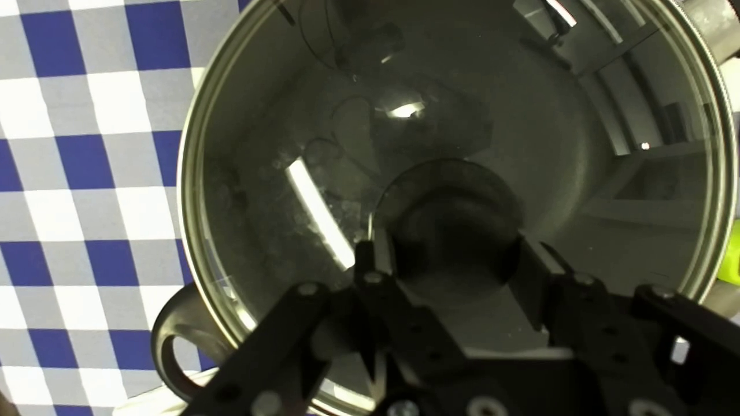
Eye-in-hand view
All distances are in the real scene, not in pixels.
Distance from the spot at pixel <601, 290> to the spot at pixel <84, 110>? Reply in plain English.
They're about 355 mm apart.
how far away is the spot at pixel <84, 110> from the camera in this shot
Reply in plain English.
The camera is 317 mm from the spot at pixel <84, 110>.
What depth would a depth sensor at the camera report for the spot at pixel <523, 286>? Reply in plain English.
Maybe 154 mm.
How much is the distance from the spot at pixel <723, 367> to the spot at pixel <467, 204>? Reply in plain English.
Looks like 82 mm.
